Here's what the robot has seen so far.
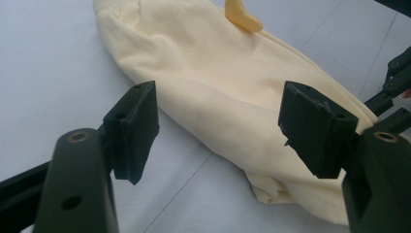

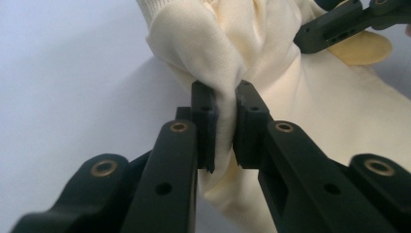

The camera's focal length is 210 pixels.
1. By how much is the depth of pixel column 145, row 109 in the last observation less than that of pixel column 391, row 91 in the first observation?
6 cm
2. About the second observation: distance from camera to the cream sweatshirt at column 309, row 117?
16 cm
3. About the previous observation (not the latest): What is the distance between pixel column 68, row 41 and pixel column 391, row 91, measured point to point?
32 cm
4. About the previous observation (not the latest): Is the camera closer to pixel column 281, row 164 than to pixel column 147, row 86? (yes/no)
no
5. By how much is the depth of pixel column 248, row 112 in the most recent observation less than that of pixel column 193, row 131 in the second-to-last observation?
9 cm
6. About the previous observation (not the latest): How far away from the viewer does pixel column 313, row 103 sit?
9 cm
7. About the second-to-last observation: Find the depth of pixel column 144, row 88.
10 cm
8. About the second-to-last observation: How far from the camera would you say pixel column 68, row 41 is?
22 cm
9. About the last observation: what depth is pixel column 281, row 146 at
7 cm
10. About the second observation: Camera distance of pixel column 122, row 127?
13 cm
